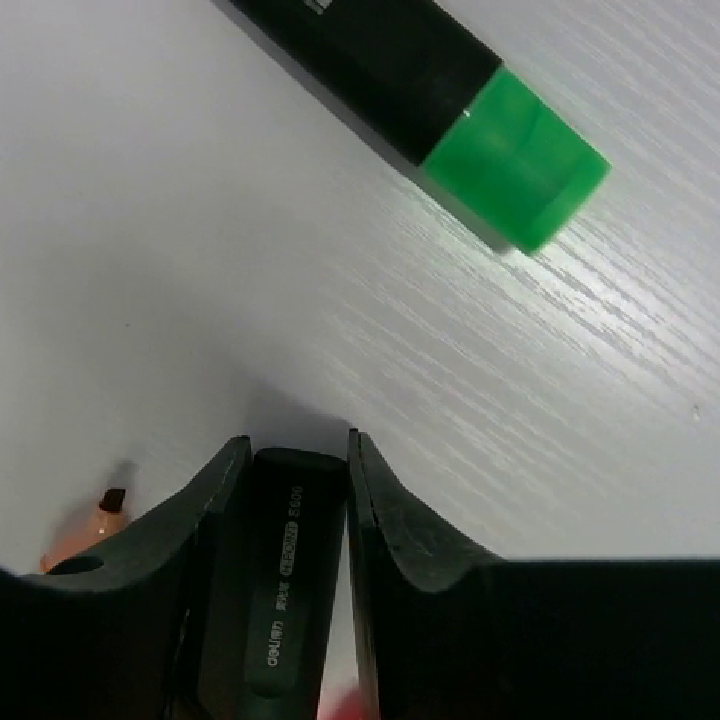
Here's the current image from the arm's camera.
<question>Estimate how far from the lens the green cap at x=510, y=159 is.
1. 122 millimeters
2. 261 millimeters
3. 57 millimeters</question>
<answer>1</answer>
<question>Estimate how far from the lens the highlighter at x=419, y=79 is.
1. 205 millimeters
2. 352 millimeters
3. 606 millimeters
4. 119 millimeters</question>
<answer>4</answer>
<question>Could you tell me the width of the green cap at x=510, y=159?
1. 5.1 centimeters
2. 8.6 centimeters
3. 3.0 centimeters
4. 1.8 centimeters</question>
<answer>3</answer>
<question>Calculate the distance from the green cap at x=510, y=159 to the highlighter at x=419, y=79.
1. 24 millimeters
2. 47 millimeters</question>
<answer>1</answer>
